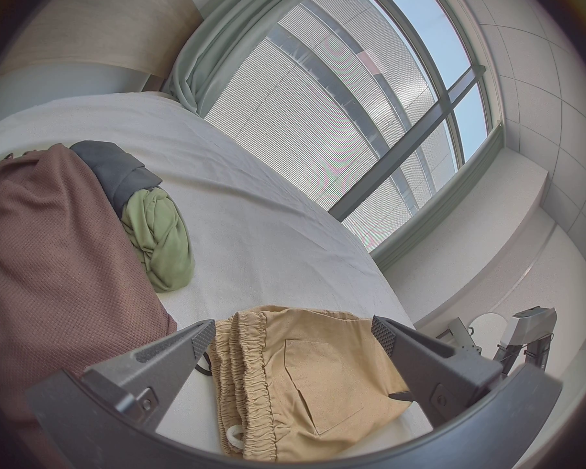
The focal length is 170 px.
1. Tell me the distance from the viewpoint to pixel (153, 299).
123 millimetres.
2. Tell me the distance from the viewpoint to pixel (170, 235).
165 millimetres.
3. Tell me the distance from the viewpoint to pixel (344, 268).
629 millimetres.
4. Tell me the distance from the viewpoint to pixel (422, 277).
1640 millimetres.
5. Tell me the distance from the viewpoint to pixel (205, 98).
716 millimetres.
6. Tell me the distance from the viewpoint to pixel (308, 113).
971 millimetres.
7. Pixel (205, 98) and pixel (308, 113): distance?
646 millimetres.
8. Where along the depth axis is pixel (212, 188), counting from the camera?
361 millimetres.
